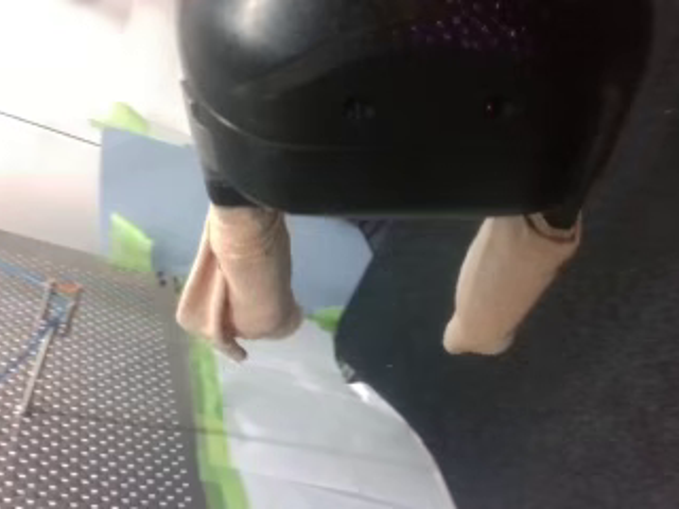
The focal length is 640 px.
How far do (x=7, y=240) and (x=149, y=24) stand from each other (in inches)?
27.00

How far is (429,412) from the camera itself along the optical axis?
100.5cm

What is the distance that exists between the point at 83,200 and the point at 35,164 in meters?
0.155

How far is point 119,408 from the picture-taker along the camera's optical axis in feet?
2.568

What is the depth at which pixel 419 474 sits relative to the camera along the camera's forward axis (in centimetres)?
96.6

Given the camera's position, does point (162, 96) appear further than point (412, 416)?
Yes

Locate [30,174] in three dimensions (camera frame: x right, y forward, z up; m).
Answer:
(-0.623, 1.314, 0.160)

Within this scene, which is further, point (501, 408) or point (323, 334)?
point (323, 334)

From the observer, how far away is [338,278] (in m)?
1.438

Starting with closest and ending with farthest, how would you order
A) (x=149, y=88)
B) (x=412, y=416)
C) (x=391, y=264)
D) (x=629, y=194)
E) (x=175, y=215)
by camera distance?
(x=629, y=194) < (x=412, y=416) < (x=391, y=264) < (x=175, y=215) < (x=149, y=88)

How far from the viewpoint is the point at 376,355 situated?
44.74 inches

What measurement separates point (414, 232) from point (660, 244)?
447mm

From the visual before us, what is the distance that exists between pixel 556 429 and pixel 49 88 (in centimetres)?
123.3

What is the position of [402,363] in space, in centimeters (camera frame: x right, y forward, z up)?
(10.6, 108.1, -18.5)

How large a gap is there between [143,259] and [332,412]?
0.429 m

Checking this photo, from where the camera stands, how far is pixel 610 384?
2.422 feet

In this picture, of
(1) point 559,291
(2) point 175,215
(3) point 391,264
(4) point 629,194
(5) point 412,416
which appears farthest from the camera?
(2) point 175,215

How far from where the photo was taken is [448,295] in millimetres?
1012

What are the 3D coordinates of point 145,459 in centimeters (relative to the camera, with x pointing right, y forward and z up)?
(-22.1, 73.0, -23.3)

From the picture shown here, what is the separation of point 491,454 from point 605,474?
0.185m

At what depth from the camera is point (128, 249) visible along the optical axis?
44.21 inches

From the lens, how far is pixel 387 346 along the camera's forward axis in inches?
44.04

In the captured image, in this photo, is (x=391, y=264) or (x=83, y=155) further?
(x=83, y=155)
